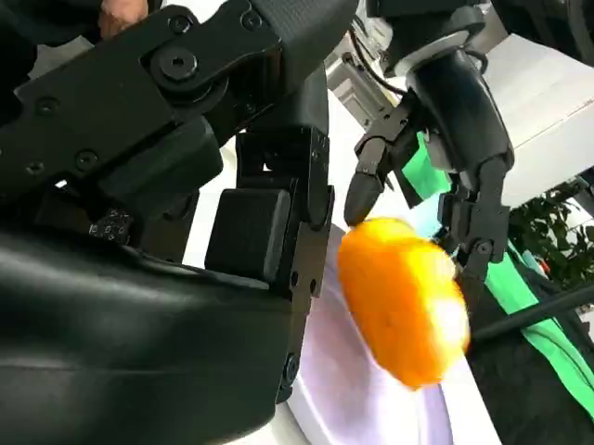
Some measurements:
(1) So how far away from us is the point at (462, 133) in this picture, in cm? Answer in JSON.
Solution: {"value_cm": 21.6}
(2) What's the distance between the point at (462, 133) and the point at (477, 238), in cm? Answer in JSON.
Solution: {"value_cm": 6.3}
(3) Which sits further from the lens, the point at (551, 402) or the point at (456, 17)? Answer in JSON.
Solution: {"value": "point at (551, 402)"}
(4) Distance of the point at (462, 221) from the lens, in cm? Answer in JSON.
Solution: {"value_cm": 22.2}
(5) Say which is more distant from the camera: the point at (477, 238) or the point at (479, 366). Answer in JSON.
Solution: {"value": "point at (479, 366)"}
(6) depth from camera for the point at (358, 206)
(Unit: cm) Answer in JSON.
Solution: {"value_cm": 23.4}
